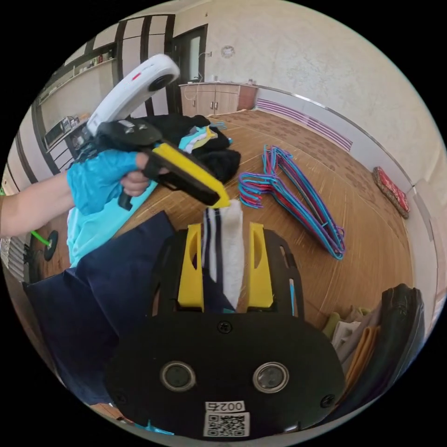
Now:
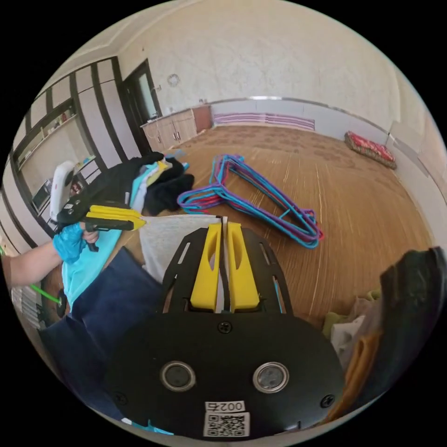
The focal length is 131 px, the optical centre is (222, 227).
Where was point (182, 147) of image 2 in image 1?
[221, 120]
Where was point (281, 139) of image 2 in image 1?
[319, 149]
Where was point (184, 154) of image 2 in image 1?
[225, 128]
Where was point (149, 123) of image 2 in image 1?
[189, 85]
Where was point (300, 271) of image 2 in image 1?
[320, 273]
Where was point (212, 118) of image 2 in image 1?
[254, 101]
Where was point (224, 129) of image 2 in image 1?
[265, 116]
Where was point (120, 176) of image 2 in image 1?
[162, 129]
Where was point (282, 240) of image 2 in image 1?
[313, 245]
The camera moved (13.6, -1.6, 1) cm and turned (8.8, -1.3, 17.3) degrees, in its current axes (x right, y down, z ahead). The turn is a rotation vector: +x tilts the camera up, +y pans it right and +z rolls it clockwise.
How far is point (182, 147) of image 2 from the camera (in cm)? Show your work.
In image 1: (221, 120)
Lens distortion: too large to triangulate
Depth ≈ 106.7 cm
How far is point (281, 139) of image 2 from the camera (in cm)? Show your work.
In image 1: (319, 149)
Lens distortion: too large to triangulate
Depth ≈ 89.4 cm
